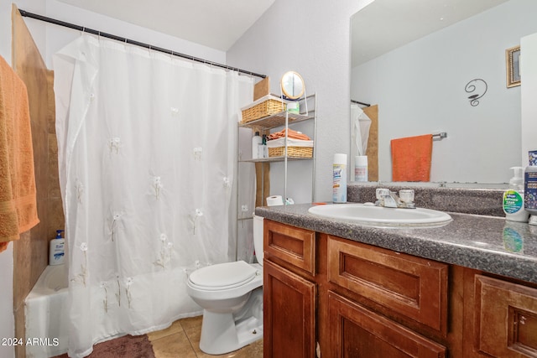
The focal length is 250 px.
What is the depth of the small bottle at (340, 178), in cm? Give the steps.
Endpoints: (339, 153), (339, 203)
Physical size ≈ 25.9 cm
Size in the image = 203 - 153 = 50 px
Distance = focal length · physical size / size in the image = 250 · 25.9 / 50 = 129.5 cm
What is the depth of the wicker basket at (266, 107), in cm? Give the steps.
Endpoints: (241, 114), (284, 100)
Physical size ≈ 30.0 cm
Size in the image = √((284 - 241)² + (114 - 100)²) = 45 px
Distance = focal length · physical size / size in the image = 250 · 30.0 / 45 = 166.7 cm
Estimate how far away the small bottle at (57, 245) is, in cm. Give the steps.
Endpoints: (56, 230), (56, 265)
Physical size ≈ 27.3 cm
Size in the image = 265 - 230 = 35 px
Distance = focal length · physical size / size in the image = 250 · 27.3 / 35 = 195.0 cm
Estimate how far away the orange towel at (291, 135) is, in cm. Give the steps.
Endpoints: (268, 137), (310, 138)
Physical size ≈ 26.0 cm
Size in the image = √((310 - 268)² + (138 - 137)²) = 42 px
Distance = focal length · physical size / size in the image = 250 · 26.0 / 42 = 154.8 cm
